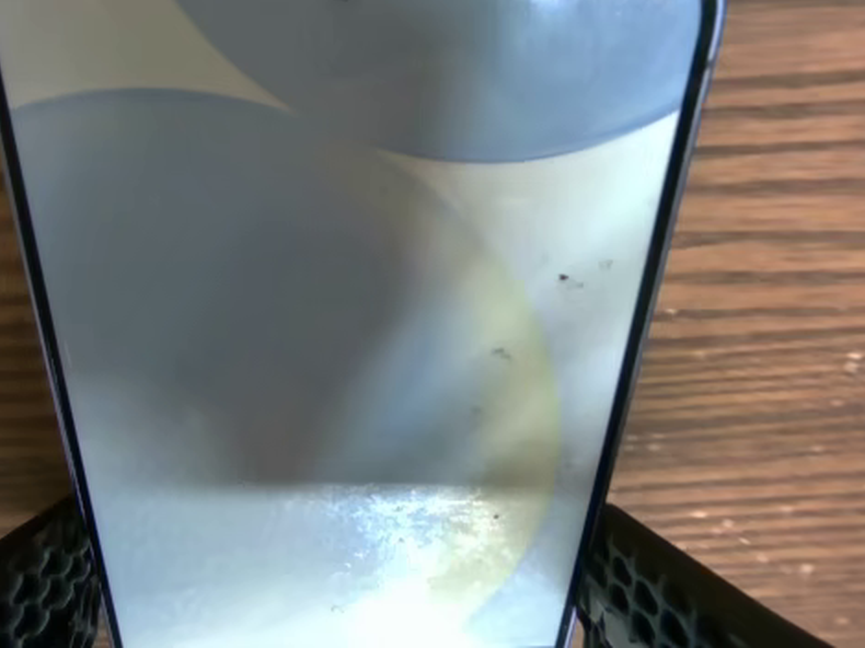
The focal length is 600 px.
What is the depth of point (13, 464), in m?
0.096
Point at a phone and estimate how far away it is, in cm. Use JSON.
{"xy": [345, 175], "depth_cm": 6.6}
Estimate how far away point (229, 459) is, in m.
0.082
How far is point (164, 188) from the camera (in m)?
0.067
